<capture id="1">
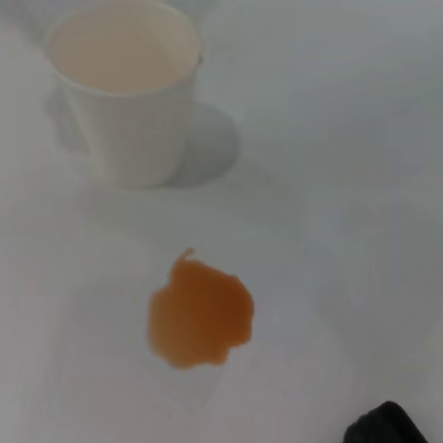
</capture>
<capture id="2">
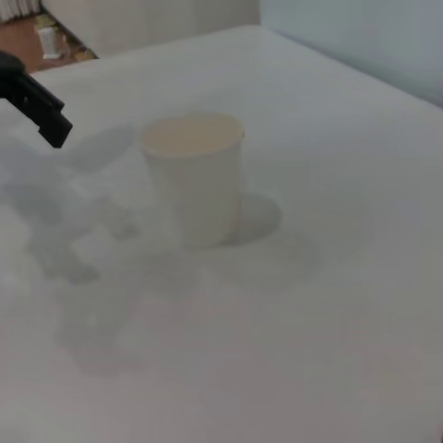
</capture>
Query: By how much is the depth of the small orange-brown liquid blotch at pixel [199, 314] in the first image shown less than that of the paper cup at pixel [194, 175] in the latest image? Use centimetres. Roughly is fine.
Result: 7 cm
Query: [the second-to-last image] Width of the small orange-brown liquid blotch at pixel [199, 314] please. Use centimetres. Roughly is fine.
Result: 5 cm
